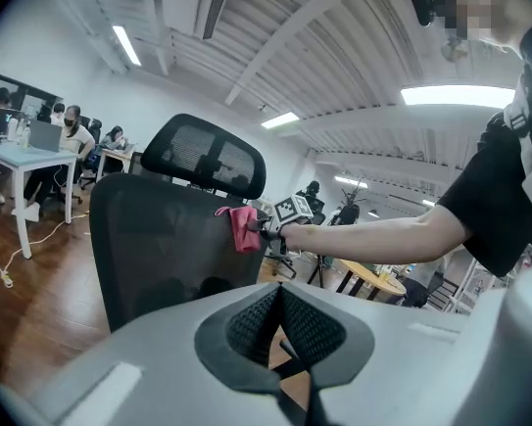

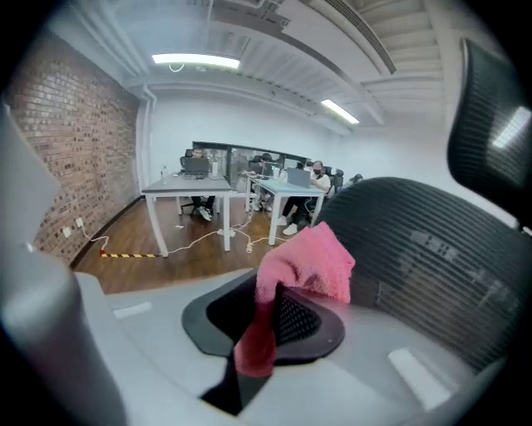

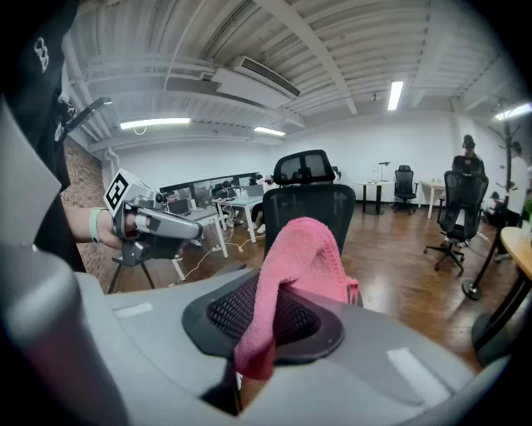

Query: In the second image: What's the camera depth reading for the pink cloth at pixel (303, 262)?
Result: about 0.09 metres
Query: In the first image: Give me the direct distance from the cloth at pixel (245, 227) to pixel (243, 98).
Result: about 3.95 metres
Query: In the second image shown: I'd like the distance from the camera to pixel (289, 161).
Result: about 3.70 metres
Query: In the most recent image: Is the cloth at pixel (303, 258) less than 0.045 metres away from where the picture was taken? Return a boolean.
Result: false
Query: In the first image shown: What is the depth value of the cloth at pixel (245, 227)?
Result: about 0.44 metres
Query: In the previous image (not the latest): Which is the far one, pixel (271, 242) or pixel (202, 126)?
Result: pixel (202, 126)
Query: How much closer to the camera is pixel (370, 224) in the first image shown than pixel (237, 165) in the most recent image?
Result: 3.94 metres
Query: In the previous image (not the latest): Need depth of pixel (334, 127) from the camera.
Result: about 3.05 metres
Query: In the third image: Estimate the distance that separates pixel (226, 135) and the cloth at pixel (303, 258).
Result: about 3.92 metres
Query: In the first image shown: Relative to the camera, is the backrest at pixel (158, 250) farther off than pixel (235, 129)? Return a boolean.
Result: false
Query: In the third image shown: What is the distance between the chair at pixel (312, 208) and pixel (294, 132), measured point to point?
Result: about 4.48 metres
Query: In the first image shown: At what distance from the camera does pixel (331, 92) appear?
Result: about 1.84 metres
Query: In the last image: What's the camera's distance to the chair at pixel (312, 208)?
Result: about 0.59 metres
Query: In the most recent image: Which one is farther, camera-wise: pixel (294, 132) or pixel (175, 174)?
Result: pixel (294, 132)
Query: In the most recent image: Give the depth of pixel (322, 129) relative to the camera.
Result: about 3.37 metres
